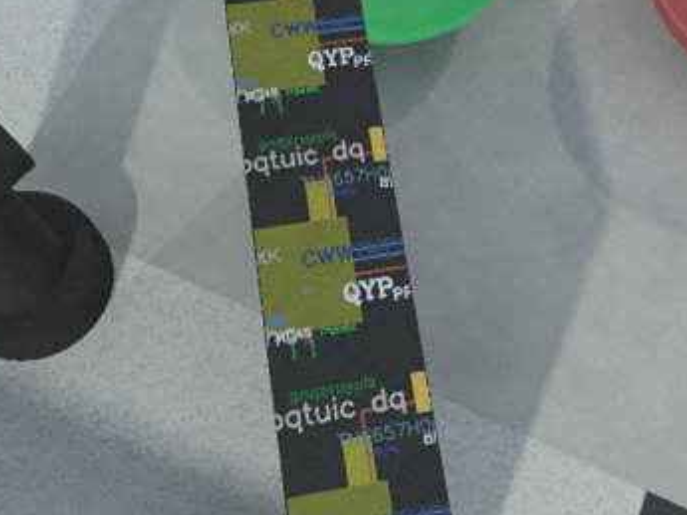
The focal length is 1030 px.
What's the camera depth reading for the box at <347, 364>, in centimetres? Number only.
37.2

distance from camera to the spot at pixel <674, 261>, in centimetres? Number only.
58.5

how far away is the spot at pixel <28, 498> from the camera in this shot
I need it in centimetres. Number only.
55.7

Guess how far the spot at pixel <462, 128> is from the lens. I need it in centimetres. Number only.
60.8

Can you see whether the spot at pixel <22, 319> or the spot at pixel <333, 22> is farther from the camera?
spot at pixel <22, 319>

